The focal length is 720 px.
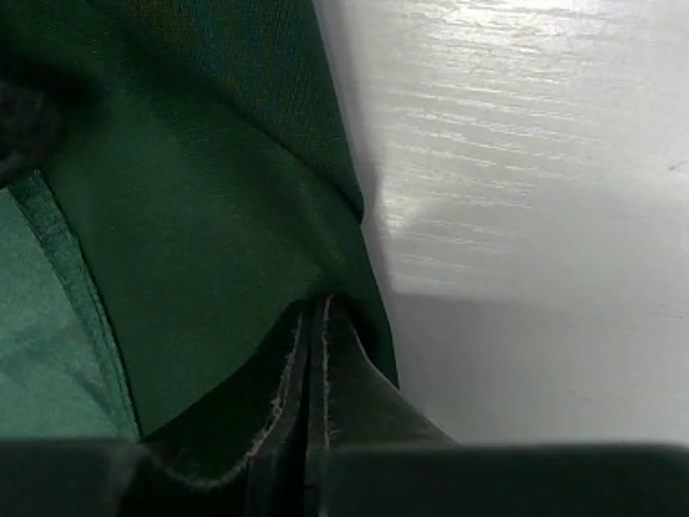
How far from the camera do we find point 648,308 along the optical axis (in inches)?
4.96

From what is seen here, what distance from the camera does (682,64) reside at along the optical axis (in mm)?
112

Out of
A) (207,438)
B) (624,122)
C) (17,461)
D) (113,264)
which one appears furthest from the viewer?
(113,264)

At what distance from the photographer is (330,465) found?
3.4 centimetres

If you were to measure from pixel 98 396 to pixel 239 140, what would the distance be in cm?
8.6

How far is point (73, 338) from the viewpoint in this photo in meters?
0.185

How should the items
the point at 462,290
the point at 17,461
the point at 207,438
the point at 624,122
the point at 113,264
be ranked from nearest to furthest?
the point at 17,461, the point at 207,438, the point at 624,122, the point at 462,290, the point at 113,264

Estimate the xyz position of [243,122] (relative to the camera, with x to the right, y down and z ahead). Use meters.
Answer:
(-0.020, -0.027, 0.140)

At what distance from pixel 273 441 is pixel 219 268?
0.082m

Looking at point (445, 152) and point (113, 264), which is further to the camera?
point (113, 264)

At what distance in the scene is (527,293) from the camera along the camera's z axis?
0.134m

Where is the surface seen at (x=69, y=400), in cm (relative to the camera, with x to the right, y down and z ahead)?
(-7.4, 3.8, 19.3)

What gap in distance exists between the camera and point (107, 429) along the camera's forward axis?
0.190 m

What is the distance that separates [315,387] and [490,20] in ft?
0.231

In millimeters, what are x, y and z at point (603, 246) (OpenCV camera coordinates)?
(46, -2, 126)

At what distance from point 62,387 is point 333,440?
13.6 cm

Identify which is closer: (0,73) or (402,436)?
(402,436)

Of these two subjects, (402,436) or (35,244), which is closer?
(402,436)

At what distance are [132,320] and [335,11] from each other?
0.088m

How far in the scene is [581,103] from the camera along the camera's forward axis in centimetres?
12.0

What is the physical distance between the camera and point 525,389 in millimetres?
140

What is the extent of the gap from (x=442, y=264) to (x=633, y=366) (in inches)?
1.54

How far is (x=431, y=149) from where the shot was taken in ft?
0.438
